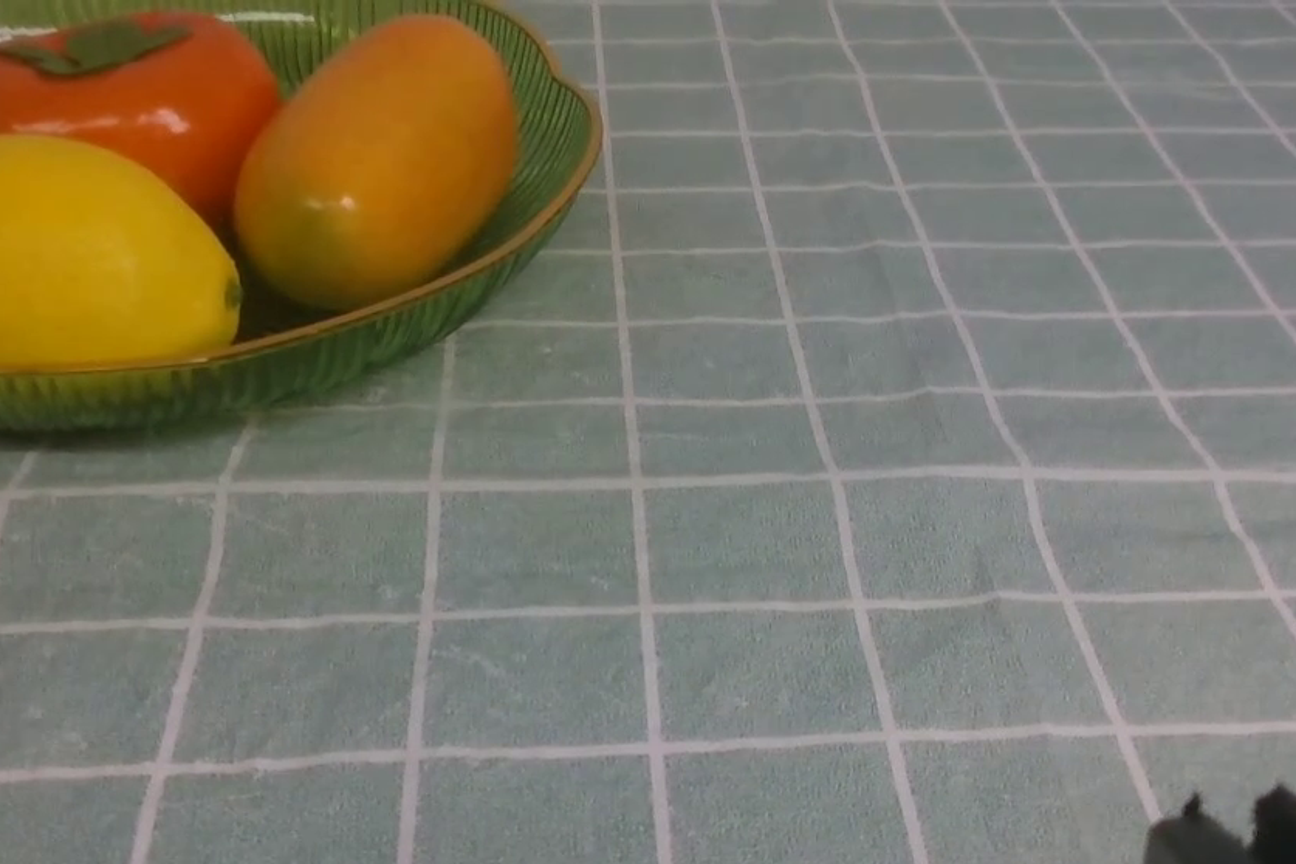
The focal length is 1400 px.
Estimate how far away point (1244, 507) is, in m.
0.346
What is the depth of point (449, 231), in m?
0.384
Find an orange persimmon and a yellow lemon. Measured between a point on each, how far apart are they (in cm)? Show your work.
Orange persimmon: pixel (147, 82), depth ≈ 37.6 cm
Yellow lemon: pixel (31, 257), depth ≈ 32.0 cm
Difference across the image ≈ 6.0 cm
Depth difference = 37.6 - 32.0 = 5.6 cm
Total distance = √(difference across the image² + depth difference²) = √(6.0² + 5.6²) = 8.2 cm
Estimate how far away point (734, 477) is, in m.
0.349
